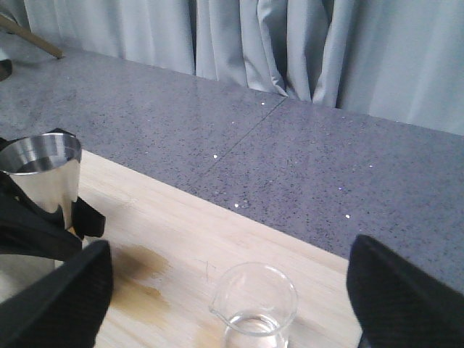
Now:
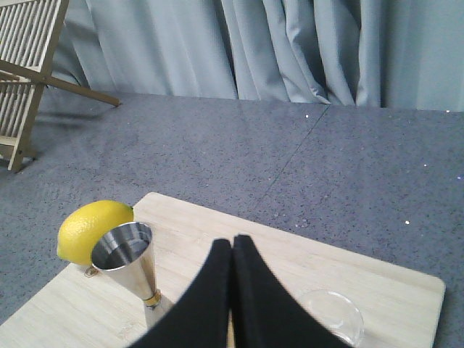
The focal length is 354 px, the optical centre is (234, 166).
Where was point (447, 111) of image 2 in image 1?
[397, 121]
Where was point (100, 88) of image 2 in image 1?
[43, 36]
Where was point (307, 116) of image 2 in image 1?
[263, 103]
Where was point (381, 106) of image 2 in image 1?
[336, 107]
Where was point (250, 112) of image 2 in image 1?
[205, 90]
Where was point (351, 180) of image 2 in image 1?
[298, 170]
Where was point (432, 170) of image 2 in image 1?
[377, 171]
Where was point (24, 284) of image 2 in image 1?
out of view
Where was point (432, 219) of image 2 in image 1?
[371, 216]
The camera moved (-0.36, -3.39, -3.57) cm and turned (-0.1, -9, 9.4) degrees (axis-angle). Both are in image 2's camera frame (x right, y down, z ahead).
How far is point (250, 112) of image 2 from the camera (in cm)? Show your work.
Same point in image 1: (205, 90)
Lens distortion: small
Without the rotation = (205, 90) rotated by (0.1, 9, -9.4) degrees = (248, 91)
Parallax in y = 91 - 112 = -21 px
Pixels from centre = 91 - 166 = -75 px
Depth = (focal length * move down - pixels from centre * move ahead) / parallax = (354 * (-3.39) - (-75) * (-3.57)) / (-21) = (-1200.06 - 267.75) / (-21) = -1467.81 / (-21) = 69.9 cm
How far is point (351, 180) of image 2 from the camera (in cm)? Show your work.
Same point in image 1: (298, 170)
Lens distortion: small
Without the rotation = (298, 170) rotated by (0.1, 9, -9.4) degrees = (357, 154)
Parallax in y = 154 - 180 = -26 px
Pixels from centre = 154 - 166 = -12 px
Depth = (focal length * move down - pixels from centre * move ahead) / parallax = (354 * (-3.39) - (-12) * (-3.57)) / (-26) = (-1200.06 - 42.84) / (-26) = -1242.9 / (-26) = 47.8 cm
